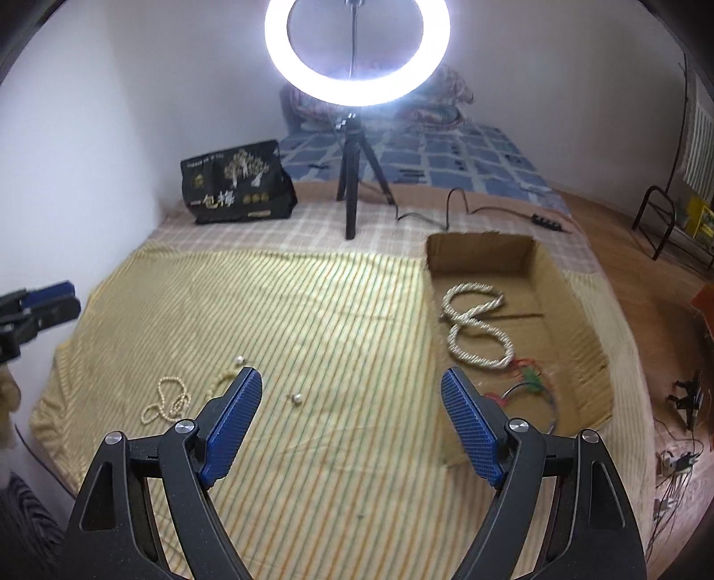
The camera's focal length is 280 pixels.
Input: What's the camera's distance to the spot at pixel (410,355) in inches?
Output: 11.0
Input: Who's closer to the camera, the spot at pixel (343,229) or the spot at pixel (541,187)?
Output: spot at pixel (343,229)
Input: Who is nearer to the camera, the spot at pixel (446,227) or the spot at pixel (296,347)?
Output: spot at pixel (296,347)
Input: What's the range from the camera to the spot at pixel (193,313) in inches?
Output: 13.5
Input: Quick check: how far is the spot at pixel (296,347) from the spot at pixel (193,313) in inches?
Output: 6.8
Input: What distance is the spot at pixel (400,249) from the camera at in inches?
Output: 15.9
